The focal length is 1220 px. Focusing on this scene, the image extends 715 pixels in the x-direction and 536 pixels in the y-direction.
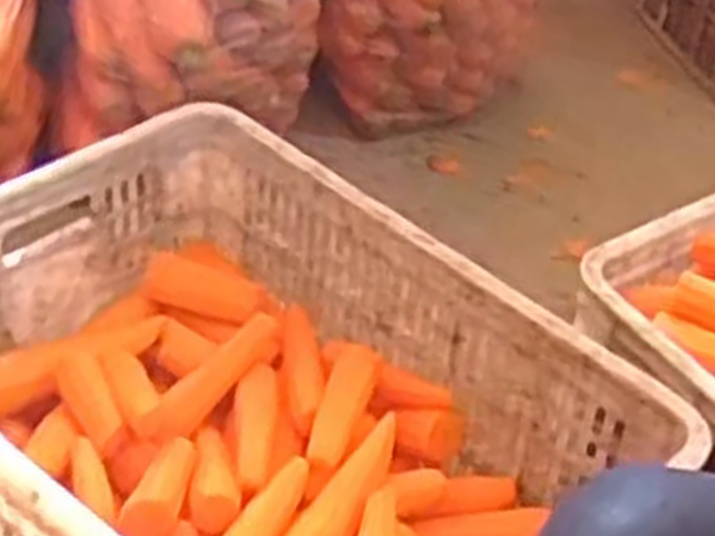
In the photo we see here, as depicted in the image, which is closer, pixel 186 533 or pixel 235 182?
pixel 186 533

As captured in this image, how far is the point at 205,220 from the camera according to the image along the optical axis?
3.666 ft

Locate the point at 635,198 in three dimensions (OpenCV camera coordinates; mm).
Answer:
(338, -85, 1472)

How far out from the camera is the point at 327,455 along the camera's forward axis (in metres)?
0.94

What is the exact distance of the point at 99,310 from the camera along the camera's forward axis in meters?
1.06

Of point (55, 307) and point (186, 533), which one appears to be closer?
point (186, 533)

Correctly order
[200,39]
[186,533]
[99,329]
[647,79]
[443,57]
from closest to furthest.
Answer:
[186,533]
[99,329]
[200,39]
[443,57]
[647,79]

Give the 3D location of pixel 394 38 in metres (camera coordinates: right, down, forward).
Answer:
(0.042, -0.266, 1.396)

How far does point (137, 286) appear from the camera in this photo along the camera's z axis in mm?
1072

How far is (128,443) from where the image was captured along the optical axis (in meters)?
0.93

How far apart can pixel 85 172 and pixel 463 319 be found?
333 millimetres

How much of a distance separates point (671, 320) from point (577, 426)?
102 millimetres

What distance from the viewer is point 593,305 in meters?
0.88

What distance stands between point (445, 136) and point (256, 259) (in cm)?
49.1

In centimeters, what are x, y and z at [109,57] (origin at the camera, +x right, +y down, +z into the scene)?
(-26.5, -22.7, 130.7)

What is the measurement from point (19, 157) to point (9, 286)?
1.253 ft

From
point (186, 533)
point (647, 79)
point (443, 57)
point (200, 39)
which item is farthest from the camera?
point (647, 79)

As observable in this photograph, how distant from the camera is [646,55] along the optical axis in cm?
168.2

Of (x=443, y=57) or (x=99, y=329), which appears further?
(x=443, y=57)

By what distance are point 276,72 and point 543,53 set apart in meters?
0.42

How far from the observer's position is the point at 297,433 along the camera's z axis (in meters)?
0.94

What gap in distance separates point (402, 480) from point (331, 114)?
67.6 centimetres

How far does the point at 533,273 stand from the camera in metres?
1.35
